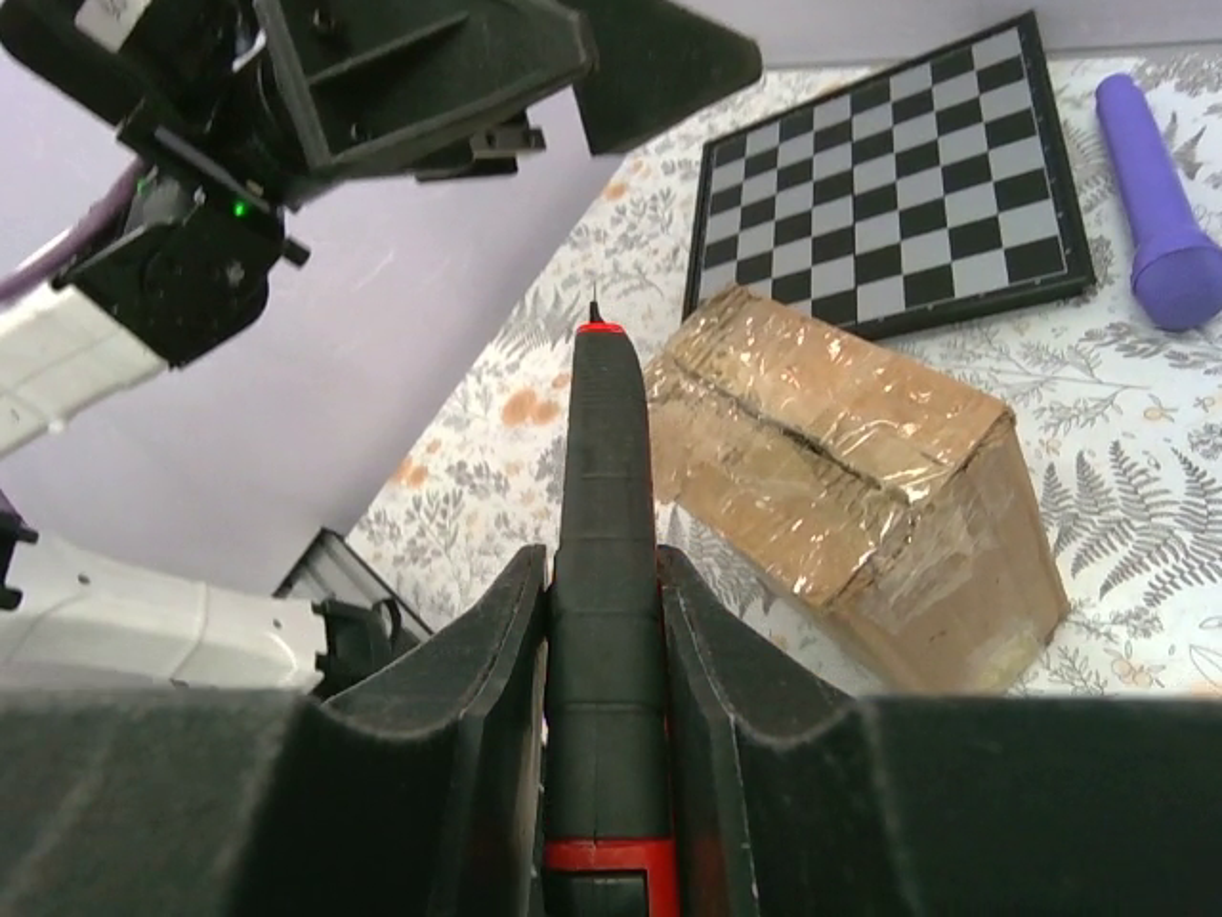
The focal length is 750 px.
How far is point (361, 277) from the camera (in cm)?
79.5
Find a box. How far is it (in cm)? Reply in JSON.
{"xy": [863, 476], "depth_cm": 29.0}
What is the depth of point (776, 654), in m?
0.09
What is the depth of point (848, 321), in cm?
58.4
